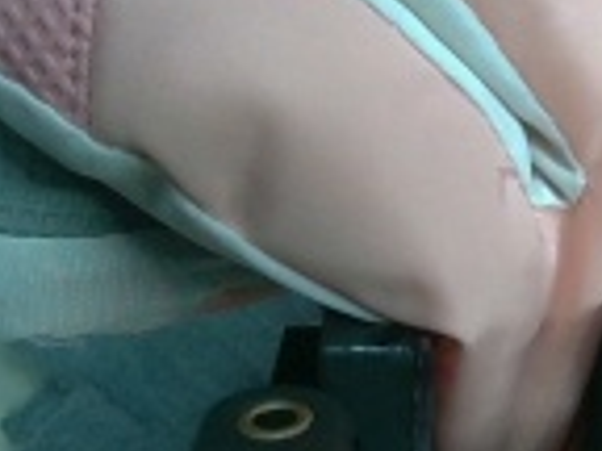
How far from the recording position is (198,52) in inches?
2.93

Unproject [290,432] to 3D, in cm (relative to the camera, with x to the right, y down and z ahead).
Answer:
(-0.1, 1.6, 7.2)

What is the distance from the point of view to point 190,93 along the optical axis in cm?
7.5

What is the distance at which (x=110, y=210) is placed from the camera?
85mm

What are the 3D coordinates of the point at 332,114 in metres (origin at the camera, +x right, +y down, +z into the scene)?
(0.003, -0.009, 0.076)

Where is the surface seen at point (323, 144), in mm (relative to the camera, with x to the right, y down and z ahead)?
(2, -7, 77)

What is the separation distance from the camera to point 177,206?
0.080 meters

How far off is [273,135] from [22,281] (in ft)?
0.089

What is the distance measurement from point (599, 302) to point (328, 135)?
31 mm

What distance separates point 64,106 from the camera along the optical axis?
7.6 centimetres

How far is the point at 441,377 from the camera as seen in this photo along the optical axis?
8.8 cm

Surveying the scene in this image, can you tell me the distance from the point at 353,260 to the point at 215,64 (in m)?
0.021

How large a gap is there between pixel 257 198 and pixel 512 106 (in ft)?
0.080

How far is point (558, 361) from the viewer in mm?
87

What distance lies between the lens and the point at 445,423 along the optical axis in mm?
90

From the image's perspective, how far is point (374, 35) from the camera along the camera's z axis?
76 mm
